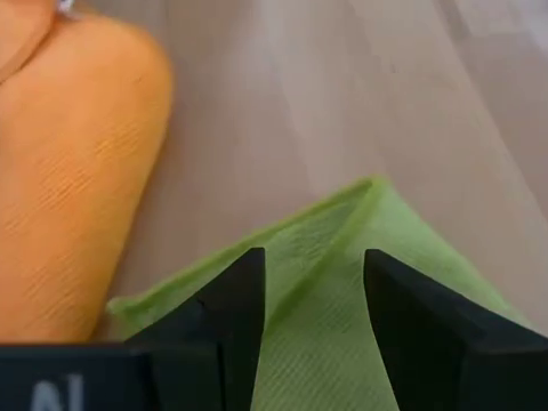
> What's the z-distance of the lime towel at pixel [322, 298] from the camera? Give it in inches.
4.9 in
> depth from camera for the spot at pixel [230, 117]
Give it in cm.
15.6 cm
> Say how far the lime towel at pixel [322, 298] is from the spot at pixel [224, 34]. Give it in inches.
5.1 in
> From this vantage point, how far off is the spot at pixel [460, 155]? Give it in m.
0.154 m
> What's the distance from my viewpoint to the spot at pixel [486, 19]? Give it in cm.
19.3 cm
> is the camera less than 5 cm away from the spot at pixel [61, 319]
no
